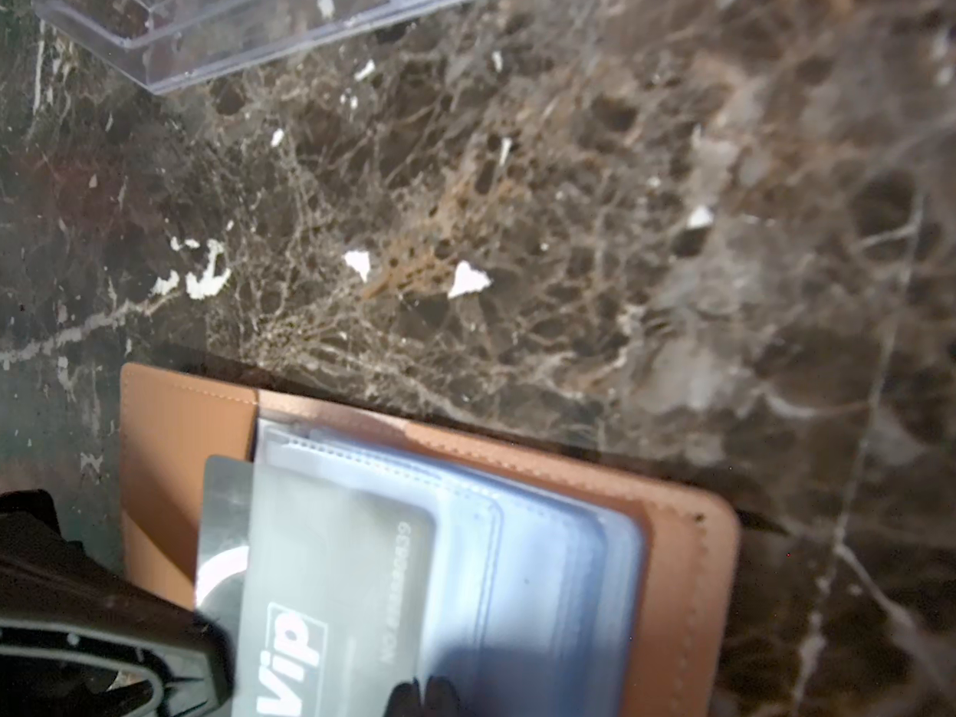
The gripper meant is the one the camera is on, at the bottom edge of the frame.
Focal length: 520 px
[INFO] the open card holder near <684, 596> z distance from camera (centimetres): 7.3
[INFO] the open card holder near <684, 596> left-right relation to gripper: right
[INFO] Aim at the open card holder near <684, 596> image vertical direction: up
